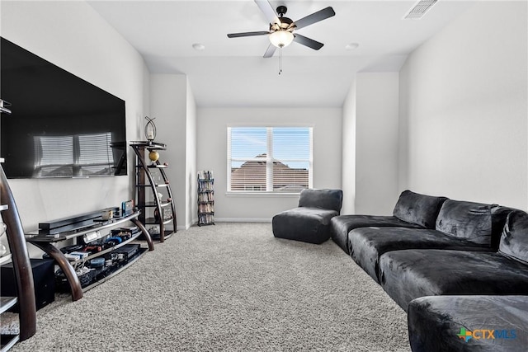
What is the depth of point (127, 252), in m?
2.867
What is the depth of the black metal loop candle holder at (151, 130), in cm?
399.2
